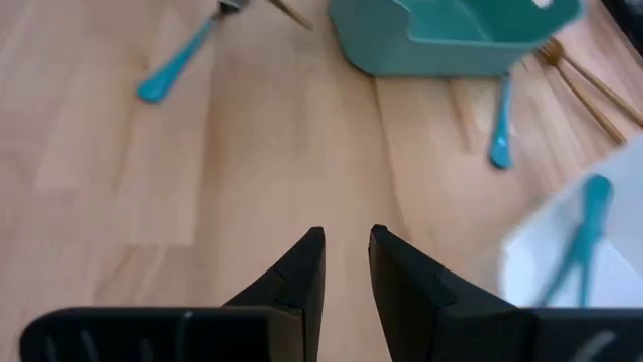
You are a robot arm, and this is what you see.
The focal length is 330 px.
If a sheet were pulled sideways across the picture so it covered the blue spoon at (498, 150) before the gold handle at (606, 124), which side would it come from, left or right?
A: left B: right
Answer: A
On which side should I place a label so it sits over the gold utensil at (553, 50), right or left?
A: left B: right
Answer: B
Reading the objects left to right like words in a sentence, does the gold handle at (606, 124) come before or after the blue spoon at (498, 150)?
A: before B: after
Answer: B
